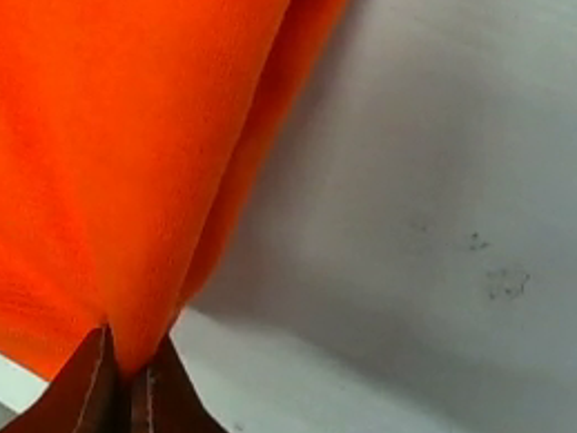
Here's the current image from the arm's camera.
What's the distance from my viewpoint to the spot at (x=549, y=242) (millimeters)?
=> 128 millimeters
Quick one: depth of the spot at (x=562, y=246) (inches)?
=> 5.0 inches
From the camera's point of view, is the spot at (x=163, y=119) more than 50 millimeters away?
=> Yes
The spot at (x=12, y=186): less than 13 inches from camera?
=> Yes
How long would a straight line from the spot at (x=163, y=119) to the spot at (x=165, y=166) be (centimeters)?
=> 0.6 centimeters
